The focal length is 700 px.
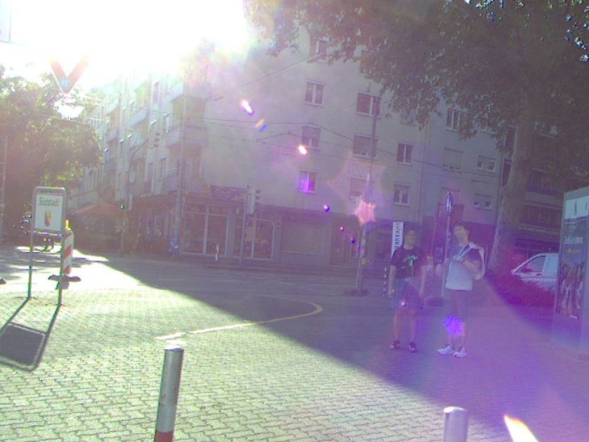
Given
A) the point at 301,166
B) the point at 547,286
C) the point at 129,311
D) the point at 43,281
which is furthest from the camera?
the point at 301,166

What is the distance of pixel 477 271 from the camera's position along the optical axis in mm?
8944

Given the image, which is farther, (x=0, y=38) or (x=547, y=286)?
(x=547, y=286)

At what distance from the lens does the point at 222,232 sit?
53598 millimetres

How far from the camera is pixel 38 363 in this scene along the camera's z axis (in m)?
7.22

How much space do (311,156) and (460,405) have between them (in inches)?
1570

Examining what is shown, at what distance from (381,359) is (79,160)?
3613 cm

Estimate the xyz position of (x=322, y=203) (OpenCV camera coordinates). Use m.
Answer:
(1.96, -1.04, 46.06)

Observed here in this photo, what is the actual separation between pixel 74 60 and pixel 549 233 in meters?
55.1

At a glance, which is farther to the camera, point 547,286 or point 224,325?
point 547,286

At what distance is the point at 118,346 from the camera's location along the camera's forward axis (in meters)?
8.34

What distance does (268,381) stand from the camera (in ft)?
22.6

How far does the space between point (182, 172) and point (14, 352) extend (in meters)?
32.6

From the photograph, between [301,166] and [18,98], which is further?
[301,166]

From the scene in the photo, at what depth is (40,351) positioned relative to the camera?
7910mm

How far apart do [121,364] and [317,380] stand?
6.56 feet

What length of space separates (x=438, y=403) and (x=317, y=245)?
40.4 meters

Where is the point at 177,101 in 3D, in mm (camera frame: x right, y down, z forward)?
(-6927, -6855, 44243)

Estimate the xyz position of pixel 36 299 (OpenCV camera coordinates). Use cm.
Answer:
(-438, 132, 1261)

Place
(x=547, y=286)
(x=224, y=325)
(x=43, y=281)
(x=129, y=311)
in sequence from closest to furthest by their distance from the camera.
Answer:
(x=224, y=325)
(x=129, y=311)
(x=43, y=281)
(x=547, y=286)

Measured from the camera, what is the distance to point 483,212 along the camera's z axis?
172 ft

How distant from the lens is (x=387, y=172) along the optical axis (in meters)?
47.9

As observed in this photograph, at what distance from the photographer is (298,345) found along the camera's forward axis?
943 cm
